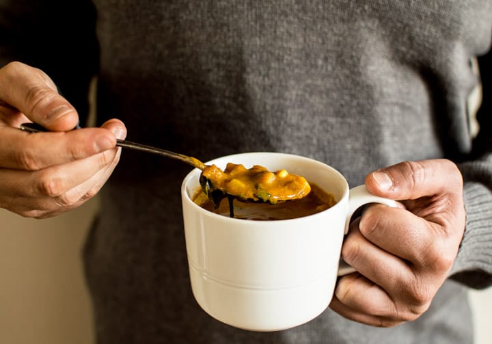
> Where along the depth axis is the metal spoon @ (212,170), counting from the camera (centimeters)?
That's 42.3 centimeters.
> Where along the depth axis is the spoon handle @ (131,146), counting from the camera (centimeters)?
That's 40.7 centimeters.
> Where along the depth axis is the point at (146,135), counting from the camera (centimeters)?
That's 56.3 centimeters.
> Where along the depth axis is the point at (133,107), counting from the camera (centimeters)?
That's 55.7 centimeters.
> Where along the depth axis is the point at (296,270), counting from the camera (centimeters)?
That's 39.6 centimeters.
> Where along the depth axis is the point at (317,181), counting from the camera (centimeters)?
That's 45.1 centimeters.
